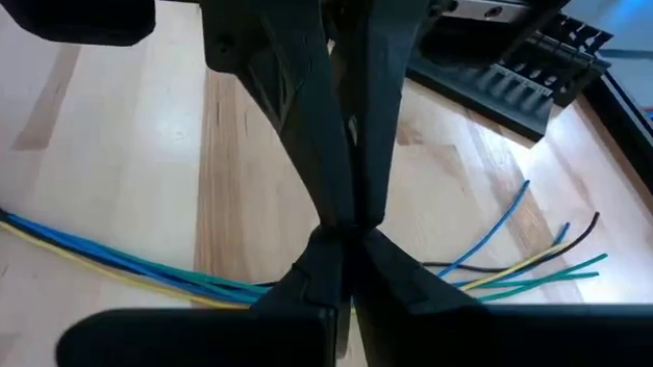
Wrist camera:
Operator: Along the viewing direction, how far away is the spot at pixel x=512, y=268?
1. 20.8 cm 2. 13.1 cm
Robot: 1.
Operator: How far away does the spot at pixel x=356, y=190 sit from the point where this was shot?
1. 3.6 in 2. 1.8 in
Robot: 1.
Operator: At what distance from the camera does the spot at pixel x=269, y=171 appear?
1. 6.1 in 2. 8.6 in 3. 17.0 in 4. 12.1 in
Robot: 2.
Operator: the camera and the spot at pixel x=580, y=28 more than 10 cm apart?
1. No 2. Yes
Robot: 2.
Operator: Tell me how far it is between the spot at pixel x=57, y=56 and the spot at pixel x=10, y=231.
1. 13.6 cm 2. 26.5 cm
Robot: 1.
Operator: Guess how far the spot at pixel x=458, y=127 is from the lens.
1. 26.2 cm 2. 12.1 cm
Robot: 1.
